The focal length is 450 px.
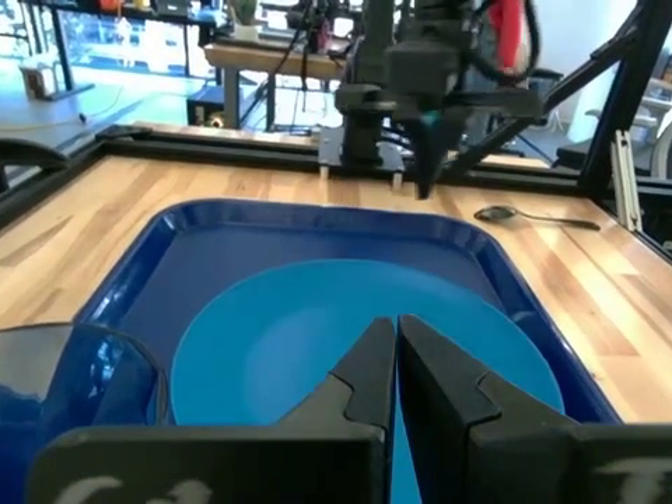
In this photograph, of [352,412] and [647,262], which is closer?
[352,412]

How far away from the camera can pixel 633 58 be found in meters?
0.604

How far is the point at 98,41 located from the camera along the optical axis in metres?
4.082

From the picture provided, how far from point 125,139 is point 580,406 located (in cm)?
65.8

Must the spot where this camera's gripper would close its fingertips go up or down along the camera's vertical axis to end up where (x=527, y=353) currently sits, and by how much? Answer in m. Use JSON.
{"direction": "down", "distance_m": 0.053}

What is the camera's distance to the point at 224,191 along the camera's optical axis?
1.927ft

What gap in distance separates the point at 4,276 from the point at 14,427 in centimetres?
28.2

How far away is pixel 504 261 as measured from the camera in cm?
43.3

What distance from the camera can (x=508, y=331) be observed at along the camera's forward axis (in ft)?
1.128

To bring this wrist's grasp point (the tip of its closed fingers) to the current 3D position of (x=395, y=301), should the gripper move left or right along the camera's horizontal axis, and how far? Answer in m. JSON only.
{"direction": "right", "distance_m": 0.036}

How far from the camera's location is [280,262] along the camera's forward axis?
447 millimetres

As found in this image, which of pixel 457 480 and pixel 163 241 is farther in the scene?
pixel 163 241

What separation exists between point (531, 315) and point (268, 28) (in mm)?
2189

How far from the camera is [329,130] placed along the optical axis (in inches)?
30.12

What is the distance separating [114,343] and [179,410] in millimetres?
116

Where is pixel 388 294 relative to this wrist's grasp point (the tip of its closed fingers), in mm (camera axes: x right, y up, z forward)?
(31, -16, 274)

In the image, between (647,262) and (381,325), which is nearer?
(381,325)

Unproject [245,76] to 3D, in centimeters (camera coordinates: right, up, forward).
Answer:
(-38.4, 74.9, 195.4)

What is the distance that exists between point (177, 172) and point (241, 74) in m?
1.441

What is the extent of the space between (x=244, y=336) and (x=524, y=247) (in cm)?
36.4

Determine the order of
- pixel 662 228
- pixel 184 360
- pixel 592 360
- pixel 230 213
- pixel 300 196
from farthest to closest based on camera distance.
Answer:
pixel 662 228 → pixel 300 196 → pixel 230 213 → pixel 592 360 → pixel 184 360

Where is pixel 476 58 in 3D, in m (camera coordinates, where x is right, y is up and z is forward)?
(0.104, 0.143, 0.331)

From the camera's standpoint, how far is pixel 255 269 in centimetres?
43.2

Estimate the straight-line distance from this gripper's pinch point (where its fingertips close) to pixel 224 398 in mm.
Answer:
200

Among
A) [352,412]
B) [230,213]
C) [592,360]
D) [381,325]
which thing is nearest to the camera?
[352,412]

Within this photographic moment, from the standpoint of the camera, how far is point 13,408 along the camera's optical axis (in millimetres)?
159

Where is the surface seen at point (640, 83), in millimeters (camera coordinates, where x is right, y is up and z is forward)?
(427, 236, 618)
